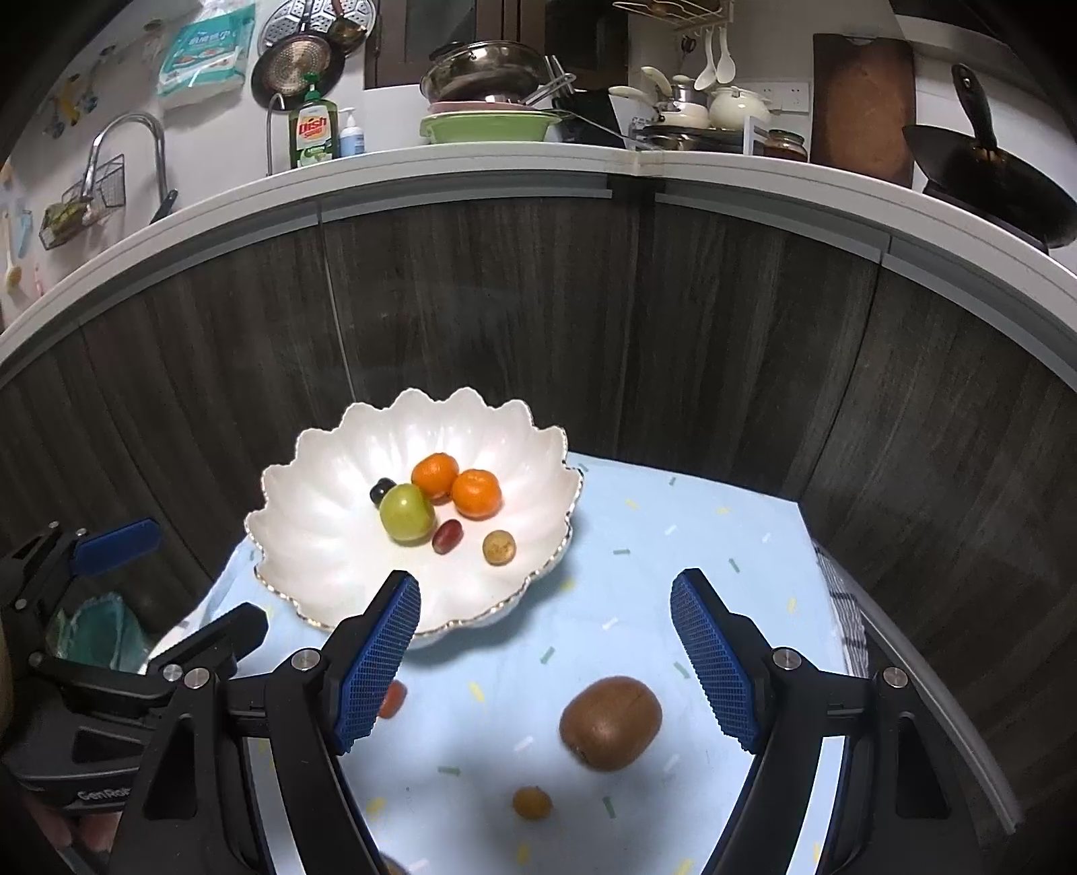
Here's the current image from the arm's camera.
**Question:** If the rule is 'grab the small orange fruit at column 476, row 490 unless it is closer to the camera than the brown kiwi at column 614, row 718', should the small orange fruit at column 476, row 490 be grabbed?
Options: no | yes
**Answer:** yes

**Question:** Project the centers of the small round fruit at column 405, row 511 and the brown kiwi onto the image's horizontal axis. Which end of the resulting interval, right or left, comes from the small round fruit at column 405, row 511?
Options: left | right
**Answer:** left

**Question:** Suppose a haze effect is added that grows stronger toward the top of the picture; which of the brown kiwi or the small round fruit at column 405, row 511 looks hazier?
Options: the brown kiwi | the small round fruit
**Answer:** the small round fruit

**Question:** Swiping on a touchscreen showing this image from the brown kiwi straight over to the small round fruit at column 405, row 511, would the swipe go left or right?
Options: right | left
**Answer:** left

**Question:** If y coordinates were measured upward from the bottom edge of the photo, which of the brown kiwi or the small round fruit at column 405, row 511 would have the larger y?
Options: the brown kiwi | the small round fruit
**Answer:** the small round fruit

